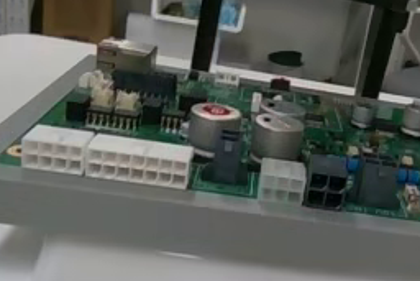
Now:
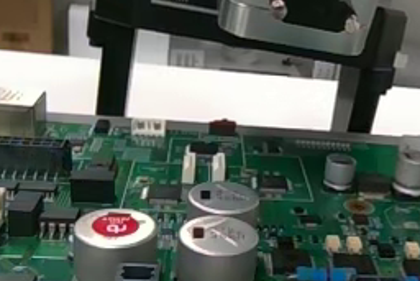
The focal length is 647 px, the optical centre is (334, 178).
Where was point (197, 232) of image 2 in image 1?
[266, 119]
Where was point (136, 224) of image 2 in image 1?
[229, 111]
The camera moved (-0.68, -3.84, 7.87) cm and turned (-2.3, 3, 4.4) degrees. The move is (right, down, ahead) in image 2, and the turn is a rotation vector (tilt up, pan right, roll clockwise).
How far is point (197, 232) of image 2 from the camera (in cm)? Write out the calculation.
Same point in image 1: (266, 119)
Lens distortion: small
Corrected for the turn = (266, 119) rotated by (2.3, -3, -4.4) degrees = (226, 99)
Disparity in y = 99 - 232 = -133 px
Pixels from centre = 99 - 178 = -79 px
Depth = (focal length * move down - pixels from centre * move ahead) / disparity = (647 * (-3.84) - (-79) * 7.87) / (-133) = (-2484.48 - (-621.73)) / (-133) = -1862.75 / (-133) = 14.0 cm
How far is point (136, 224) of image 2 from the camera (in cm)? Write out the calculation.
Same point in image 1: (229, 111)
Lens distortion: small
Corrected for the turn = (229, 111) rotated by (2.3, -3, -4.4) degrees = (187, 94)
Disparity in y = 94 - 224 = -130 px
Pixels from centre = 94 - 178 = -84 px
Depth = (focal length * move down - pixels from centre * move ahead) / disparity = (647 * (-3.84) - (-84) * 7.87) / (-130) = (-2484.48 - (-661.08)) / (-130) = -1823.4 / (-130) = 14.0 cm
